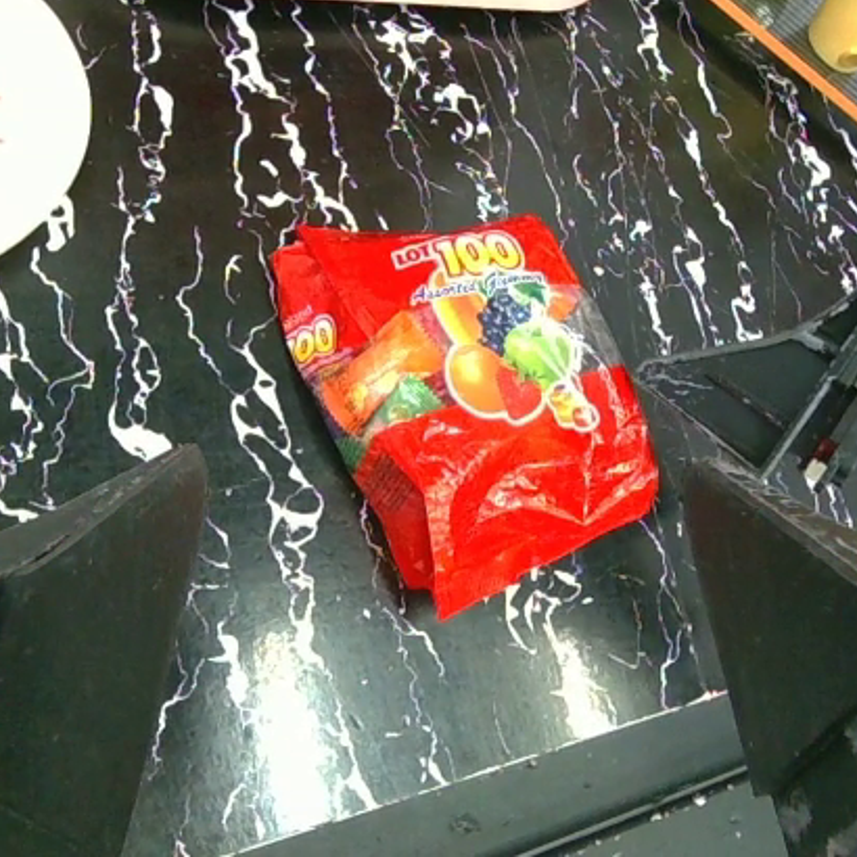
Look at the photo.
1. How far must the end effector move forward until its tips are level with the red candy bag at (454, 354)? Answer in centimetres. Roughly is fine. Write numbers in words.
seventeen centimetres
